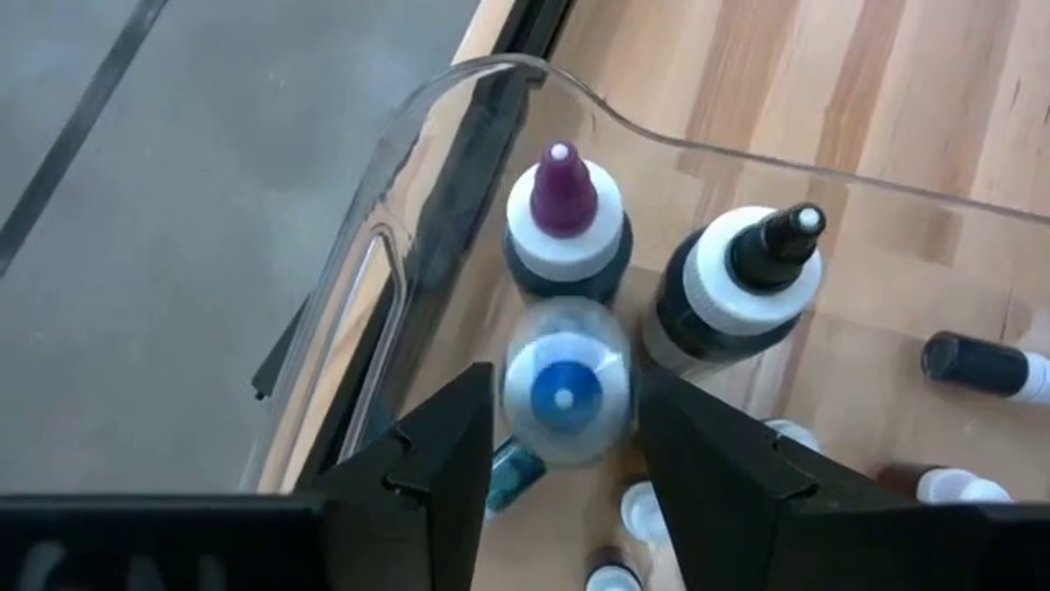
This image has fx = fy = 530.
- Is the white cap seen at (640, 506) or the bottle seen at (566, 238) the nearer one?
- the bottle
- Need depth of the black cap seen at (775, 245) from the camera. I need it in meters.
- 0.102 m
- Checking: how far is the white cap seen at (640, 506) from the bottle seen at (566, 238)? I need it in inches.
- 3.5 in
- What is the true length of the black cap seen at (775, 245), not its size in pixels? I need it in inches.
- 0.8 in
